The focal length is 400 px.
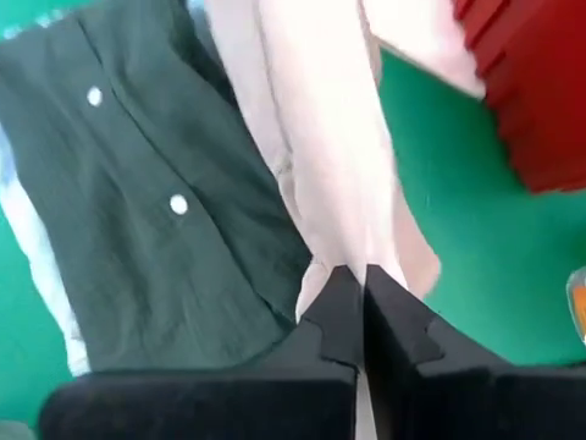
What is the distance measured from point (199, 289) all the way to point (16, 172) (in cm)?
15.5

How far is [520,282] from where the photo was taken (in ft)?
1.239

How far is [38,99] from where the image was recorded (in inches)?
11.65

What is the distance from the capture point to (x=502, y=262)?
1.244ft

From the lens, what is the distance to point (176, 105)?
27.5cm

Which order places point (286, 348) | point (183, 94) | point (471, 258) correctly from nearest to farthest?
1. point (286, 348)
2. point (183, 94)
3. point (471, 258)

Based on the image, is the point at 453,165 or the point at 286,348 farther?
the point at 453,165

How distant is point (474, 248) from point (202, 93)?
0.287 meters

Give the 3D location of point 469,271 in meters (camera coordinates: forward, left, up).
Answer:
(0.379, -0.174, -0.051)

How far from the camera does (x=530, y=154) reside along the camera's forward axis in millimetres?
344

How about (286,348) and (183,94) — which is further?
(183,94)

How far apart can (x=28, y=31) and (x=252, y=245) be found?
0.232m

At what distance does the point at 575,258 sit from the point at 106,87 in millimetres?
447

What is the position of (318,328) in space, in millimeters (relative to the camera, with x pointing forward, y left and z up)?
(69, -4, -19)

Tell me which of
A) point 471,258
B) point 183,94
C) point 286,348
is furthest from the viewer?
point 471,258

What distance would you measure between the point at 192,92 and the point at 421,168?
0.228 meters

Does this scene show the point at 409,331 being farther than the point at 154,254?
No

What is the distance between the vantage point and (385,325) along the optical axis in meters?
0.076

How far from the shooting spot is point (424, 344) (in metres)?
0.062

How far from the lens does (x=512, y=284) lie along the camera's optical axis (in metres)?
0.377

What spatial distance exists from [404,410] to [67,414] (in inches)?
2.08

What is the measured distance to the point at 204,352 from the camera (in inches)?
11.00

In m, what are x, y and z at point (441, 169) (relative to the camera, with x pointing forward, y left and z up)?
(0.387, -0.148, 0.051)
